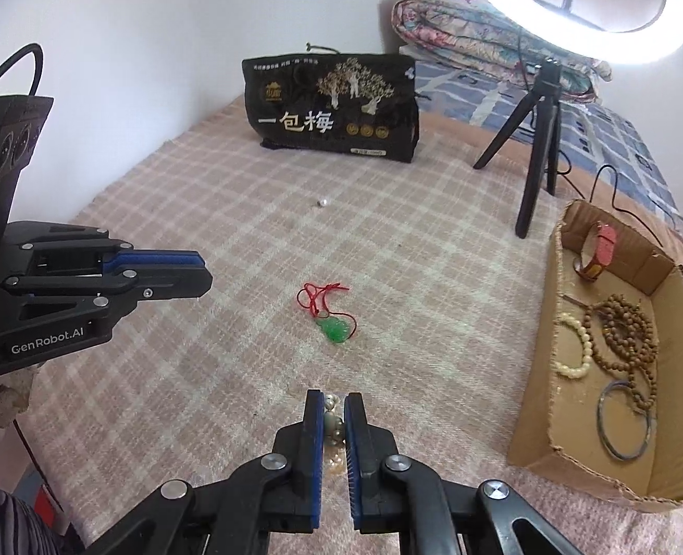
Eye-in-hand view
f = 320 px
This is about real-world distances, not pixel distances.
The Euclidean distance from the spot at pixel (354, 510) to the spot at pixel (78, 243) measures eighteen centimetres.
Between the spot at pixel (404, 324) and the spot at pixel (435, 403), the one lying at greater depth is the spot at pixel (404, 324).
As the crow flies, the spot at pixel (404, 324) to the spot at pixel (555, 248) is fifteen centimetres.
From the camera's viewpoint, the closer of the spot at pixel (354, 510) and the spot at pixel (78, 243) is the spot at pixel (354, 510).
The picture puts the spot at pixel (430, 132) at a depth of forty-six centimetres.
